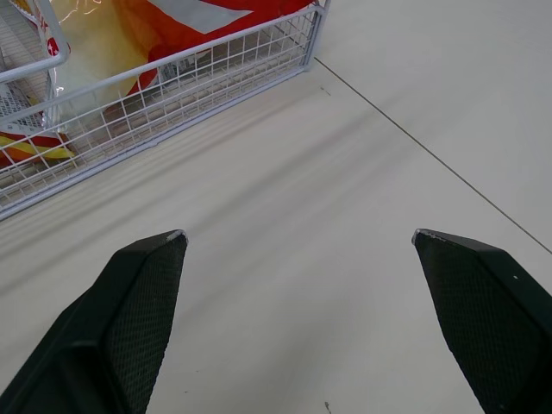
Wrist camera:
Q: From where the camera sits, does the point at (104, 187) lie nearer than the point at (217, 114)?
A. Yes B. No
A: A.
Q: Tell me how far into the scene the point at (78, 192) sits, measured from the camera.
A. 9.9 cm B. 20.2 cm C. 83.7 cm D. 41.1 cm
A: B.
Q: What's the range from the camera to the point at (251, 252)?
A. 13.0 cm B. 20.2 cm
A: B.
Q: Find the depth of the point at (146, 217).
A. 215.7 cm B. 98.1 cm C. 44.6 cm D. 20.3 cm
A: D.
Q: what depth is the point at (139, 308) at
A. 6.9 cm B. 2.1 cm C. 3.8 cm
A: A.
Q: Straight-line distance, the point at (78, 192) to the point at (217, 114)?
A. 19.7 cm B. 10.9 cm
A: B.
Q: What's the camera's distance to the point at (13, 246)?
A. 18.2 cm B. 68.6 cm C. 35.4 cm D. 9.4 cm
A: A.
